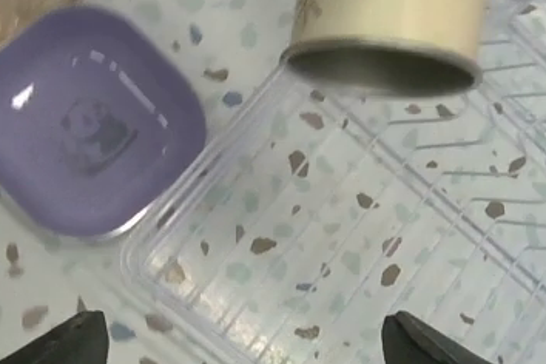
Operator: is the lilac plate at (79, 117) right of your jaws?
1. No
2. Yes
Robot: 1.
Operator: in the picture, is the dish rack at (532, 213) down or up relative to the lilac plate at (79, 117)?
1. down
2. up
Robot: 1.
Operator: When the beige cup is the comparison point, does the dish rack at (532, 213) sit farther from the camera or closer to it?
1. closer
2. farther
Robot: 2.
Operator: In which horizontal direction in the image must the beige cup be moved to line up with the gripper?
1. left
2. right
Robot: 1.
